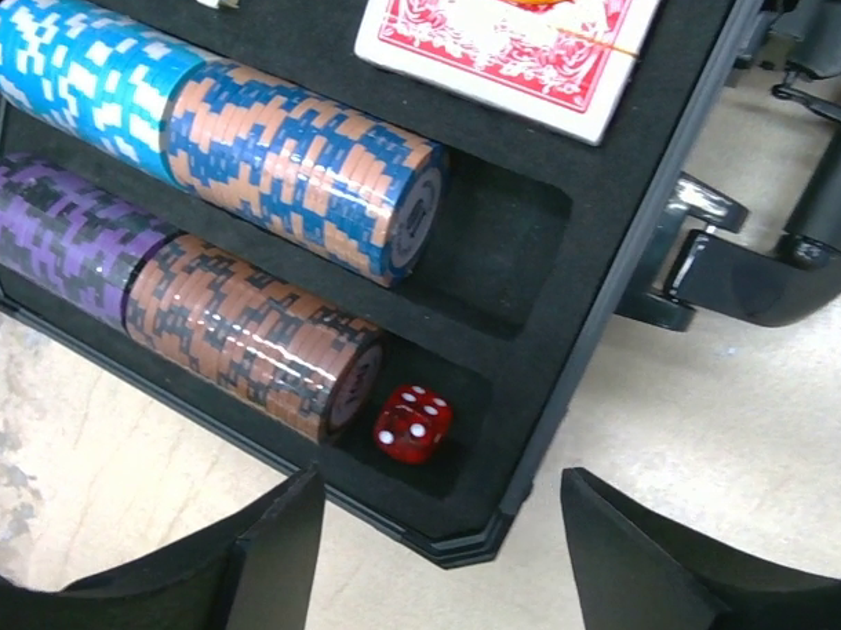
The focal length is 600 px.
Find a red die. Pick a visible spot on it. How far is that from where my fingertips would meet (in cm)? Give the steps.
Where the fingertips would meet: at (443, 476), depth ≈ 14.6 cm
Red die: at (411, 425), depth ≈ 17.5 cm
Ahead = object depth - fingertip depth = 17.5 - 14.6 = 2.9 cm
Right of the fingertips ≈ -1.0 cm
Down from the fingertips ≈ -0.8 cm
Total distance = √(ahead² + right² + down²) = √(2.9² + (-1.0)² + (-0.8)²) = 3.2 cm
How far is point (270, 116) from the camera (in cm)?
14.9
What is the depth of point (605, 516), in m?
0.10
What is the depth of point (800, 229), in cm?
15.8
